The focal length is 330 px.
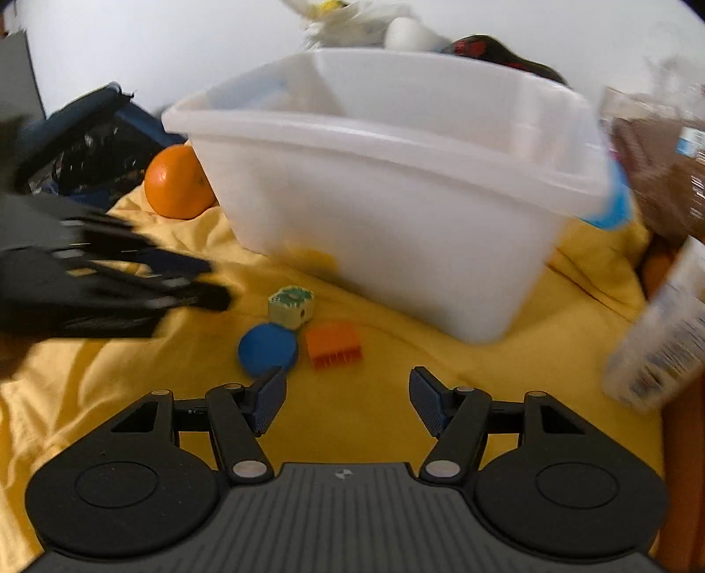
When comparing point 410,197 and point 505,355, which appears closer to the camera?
point 410,197

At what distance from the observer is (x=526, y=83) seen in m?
0.18

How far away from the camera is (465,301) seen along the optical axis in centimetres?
17.3

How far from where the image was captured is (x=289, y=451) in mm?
164

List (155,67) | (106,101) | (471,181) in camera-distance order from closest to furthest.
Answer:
(471,181) → (106,101) → (155,67)

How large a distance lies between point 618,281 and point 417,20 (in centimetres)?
45.0

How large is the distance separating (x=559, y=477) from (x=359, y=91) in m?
0.32

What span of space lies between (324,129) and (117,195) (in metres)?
0.80

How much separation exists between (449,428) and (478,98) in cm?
25.4

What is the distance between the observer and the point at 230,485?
53 mm

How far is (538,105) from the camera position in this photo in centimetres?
18.7

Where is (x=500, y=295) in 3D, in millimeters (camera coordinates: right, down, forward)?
(76, -1, 160)

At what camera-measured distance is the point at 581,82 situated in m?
0.34

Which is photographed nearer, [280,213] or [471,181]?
[471,181]

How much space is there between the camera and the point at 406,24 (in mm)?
355

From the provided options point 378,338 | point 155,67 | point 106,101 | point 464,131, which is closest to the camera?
point 378,338

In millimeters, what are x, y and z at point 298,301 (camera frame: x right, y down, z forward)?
(-37, 2, 216)

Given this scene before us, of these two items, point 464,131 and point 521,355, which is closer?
point 521,355

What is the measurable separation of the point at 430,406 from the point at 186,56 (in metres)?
1.02

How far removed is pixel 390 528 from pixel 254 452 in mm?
33

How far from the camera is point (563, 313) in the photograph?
20.5 cm

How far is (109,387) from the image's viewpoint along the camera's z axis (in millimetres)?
176

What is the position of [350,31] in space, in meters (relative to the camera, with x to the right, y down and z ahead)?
(-0.005, -0.417, 0.387)
